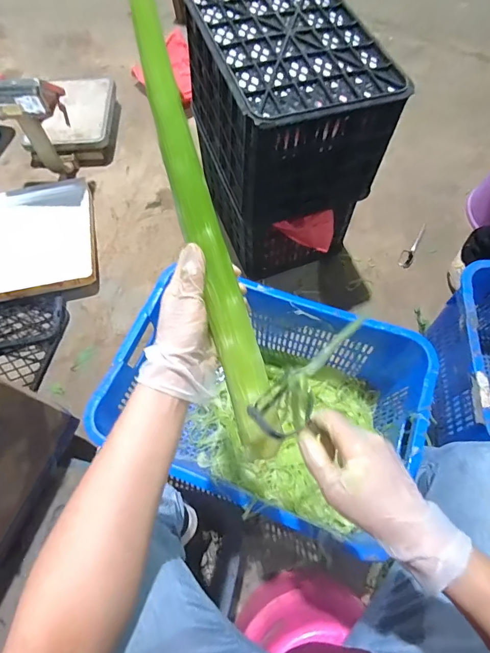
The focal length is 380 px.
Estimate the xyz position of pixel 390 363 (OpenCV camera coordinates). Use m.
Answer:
(0.325, 0.084, 0.848)

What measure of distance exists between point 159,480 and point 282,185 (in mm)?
642

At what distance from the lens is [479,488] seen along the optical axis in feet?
1.55

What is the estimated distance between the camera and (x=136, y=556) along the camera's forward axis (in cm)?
30.6

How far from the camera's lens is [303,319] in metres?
0.83

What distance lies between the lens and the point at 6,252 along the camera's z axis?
1.15 meters

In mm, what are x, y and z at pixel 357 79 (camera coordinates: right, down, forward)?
(209, -462, 710)

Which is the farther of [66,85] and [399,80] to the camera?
[66,85]

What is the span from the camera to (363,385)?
0.96 m

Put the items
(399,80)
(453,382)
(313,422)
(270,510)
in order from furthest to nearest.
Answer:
1. (453,382)
2. (399,80)
3. (270,510)
4. (313,422)

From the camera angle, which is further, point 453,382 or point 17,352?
point 17,352

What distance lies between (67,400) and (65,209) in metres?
0.62

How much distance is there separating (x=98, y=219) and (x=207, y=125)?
52.6 cm

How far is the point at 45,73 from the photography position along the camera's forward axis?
1.64 metres

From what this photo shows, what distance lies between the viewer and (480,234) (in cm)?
101.2

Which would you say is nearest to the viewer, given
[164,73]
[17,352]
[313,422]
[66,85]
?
[164,73]

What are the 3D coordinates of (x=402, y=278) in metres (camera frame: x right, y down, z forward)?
(0.468, -0.143, 1.127)

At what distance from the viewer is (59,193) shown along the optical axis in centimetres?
123.7

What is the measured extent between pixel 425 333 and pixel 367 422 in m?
0.30

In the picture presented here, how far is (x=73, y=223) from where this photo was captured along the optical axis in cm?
118.8

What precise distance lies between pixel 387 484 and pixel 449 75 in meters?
1.53

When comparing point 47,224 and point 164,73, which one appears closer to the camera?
point 164,73

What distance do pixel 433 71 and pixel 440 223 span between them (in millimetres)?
536
